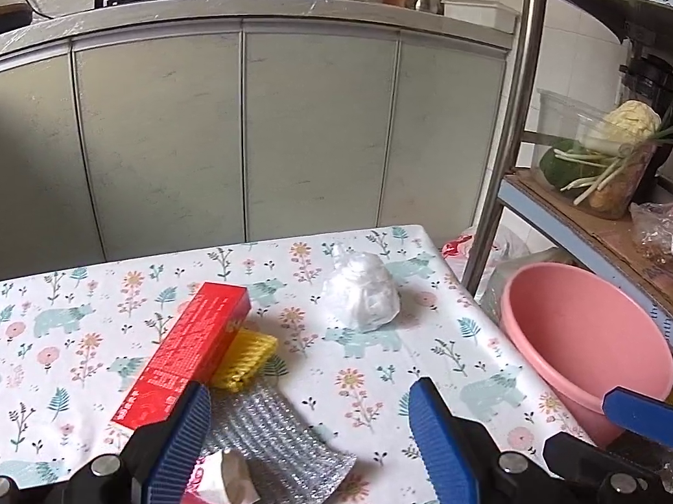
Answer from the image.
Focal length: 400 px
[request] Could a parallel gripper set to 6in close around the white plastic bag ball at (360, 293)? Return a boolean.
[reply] True
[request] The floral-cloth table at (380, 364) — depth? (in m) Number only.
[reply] 0.31
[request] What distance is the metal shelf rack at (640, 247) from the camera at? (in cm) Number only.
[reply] 40
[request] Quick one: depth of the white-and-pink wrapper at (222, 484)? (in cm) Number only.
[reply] 17
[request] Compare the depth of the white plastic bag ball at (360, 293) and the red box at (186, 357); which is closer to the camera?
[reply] red box
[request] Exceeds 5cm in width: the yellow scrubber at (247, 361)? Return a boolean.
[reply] False
